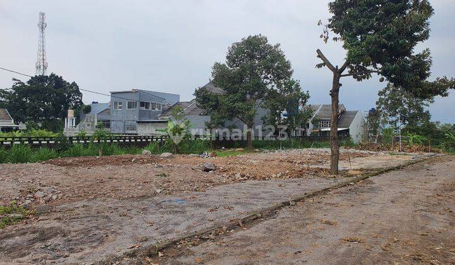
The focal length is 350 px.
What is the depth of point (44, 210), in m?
5.88
